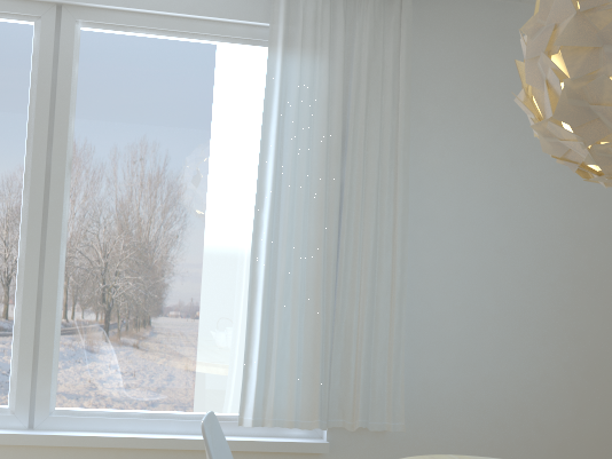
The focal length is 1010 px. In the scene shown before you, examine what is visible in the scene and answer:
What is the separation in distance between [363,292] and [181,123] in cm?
115

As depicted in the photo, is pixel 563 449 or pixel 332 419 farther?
pixel 563 449

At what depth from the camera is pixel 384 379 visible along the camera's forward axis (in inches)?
188

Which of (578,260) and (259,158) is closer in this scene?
(259,158)

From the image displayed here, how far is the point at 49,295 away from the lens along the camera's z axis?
14.6 feet

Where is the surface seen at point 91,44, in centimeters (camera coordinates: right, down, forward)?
(-98, -85, 455)

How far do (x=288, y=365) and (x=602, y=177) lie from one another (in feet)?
7.54

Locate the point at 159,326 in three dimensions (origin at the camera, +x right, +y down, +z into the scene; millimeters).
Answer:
(-672, 449, 4629)

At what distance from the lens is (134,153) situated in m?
4.60

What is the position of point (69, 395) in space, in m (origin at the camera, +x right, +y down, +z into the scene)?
(-1.07, 0.75, 4.50)

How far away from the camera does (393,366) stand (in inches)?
188

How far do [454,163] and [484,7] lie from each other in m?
0.77

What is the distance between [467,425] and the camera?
498 centimetres

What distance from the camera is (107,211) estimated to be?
4562 mm

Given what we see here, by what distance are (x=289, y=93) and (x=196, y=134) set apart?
47cm

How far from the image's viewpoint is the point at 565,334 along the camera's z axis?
5.14m

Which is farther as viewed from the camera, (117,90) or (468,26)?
(468,26)

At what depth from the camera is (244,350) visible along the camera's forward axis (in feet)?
15.1

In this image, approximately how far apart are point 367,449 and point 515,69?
1.97 m

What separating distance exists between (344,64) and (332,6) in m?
0.28

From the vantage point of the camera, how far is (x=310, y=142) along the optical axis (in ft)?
15.4
